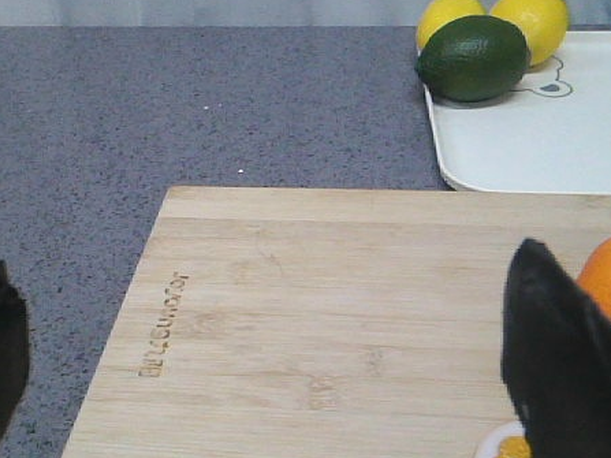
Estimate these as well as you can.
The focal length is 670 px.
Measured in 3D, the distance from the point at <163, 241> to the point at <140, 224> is five centimetres.
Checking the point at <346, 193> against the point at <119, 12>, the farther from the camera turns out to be the point at <119, 12>.
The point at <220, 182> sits forty-seven centimetres from the camera.
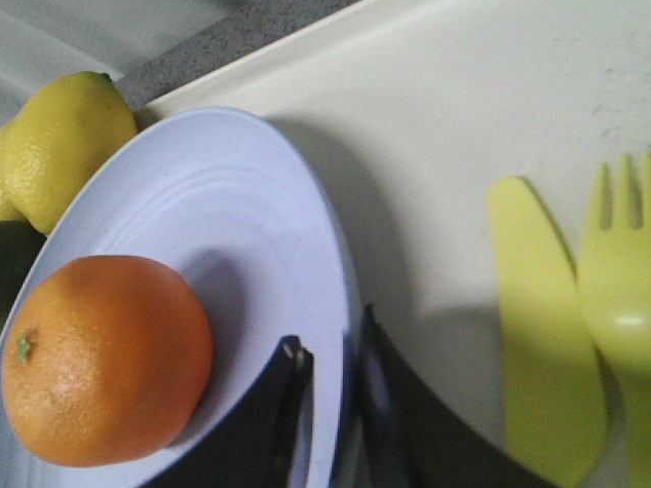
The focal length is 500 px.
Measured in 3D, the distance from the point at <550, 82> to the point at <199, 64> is twenty-one centimetres.
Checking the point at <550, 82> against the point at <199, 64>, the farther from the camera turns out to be the point at <199, 64>.
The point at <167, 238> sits twenty-four centimetres from the camera.
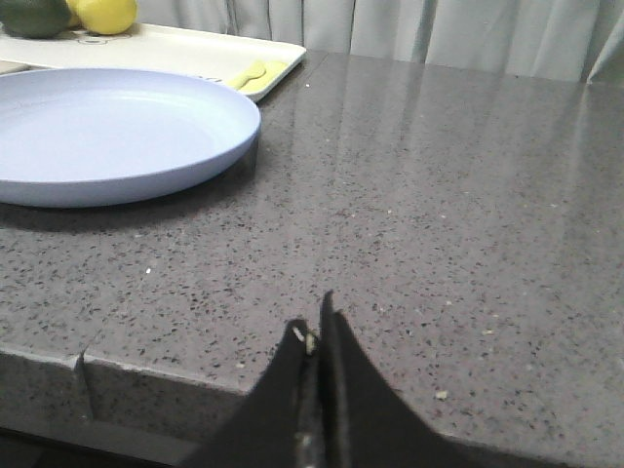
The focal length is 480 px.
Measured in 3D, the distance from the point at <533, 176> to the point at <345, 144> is fifteen centimetres.
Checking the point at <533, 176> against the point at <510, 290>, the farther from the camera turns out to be the point at <533, 176>.
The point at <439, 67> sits sixty-nine centimetres from the camera.
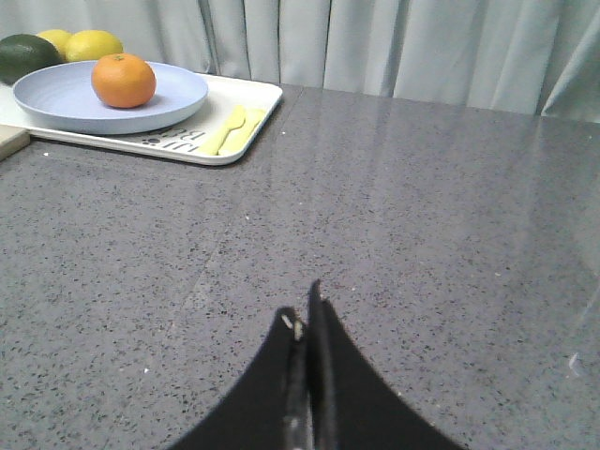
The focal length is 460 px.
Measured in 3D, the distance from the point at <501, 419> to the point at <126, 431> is twenty centimetres.
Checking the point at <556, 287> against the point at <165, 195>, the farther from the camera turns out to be the point at <165, 195>.
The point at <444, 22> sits sixty-seven centimetres from the camera.
